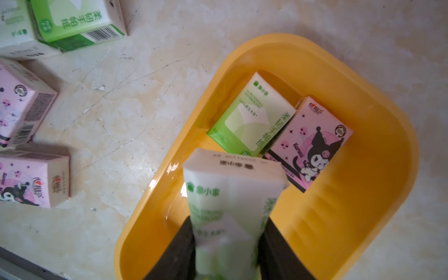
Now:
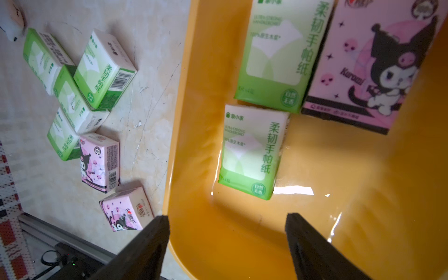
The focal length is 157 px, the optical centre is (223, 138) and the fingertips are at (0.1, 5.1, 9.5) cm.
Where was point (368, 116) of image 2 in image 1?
[299, 178]
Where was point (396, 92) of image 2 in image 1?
[316, 169]
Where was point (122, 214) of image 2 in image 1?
[24, 181]
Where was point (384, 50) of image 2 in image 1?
[318, 143]
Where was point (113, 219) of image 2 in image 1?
[2, 184]
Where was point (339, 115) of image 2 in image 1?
[284, 171]
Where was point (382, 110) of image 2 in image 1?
[306, 177]
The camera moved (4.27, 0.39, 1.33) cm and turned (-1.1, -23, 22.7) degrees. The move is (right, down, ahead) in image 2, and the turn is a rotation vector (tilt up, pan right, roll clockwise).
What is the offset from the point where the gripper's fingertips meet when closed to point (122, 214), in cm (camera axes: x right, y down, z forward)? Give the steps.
In image 1: (24, 181)
Lens distortion: small
With the camera's turn undone = (24, 181) rotated by (1.1, 23, -22.7) degrees = (156, 209)
Parallax in x = 156 - 122 = 34 px
Pixels from centre = 156 - 223 = -67 px
Depth = (focal length * move right - pixels from centre * move ahead) / parallax = (157 * 4.27 - (-67) * 1.33) / 34 = (670.39 - (-89.11)) / 34 = 759.5 / 34 = 22.3 cm
Right of the camera ~ -14.4 cm
Down from the camera ~ 10.1 cm
From the fingertips = (right, down, depth) - fingertips = (-14.4, 10.1, 22.3) - (0.1, 5.1, 9.5) = (-14.5, 5.0, 12.8) cm
Between the fingers? no
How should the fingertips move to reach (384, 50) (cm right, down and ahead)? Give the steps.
In image 1: (318, 143)
Lens distortion: small
With the camera's turn undone = (318, 143) rotated by (1.1, 23, -22.7) degrees = (429, 71)
Parallax in x = 429 - 384 = 45 px
Pixels from centre = 429 - 223 = 206 px
Depth = (focal length * move right - pixels from centre * move ahead) / parallax = (157 * 4.27 - 206 * 1.33) / 45 = (670.39 - 273.98) / 45 = 396.41 / 45 = 8.8 cm
Right of the camera ~ 9.0 cm
Down from the camera ~ -4.6 cm
From the fingertips = (right, down, depth) - fingertips = (9.0, -4.6, 8.8) - (0.1, 5.1, 9.5) = (8.9, -9.7, -0.7) cm
Between the fingers? no
